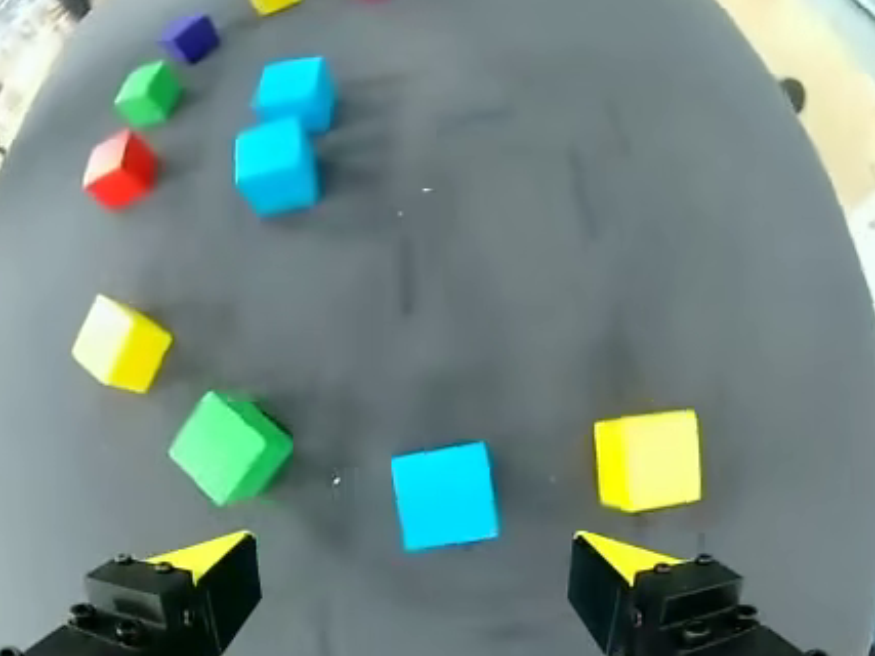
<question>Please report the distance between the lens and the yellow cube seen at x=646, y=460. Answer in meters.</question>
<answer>0.130 meters</answer>
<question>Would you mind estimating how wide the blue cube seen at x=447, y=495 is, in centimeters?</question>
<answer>3.1 centimeters</answer>
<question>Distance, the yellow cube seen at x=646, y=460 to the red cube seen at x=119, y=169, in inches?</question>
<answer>10.6 inches</answer>
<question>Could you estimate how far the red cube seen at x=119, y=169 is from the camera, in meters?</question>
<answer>0.160 meters</answer>
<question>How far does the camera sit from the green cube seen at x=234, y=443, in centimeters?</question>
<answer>13.5 centimeters</answer>
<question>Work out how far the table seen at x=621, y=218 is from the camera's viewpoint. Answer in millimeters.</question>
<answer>174 millimeters</answer>
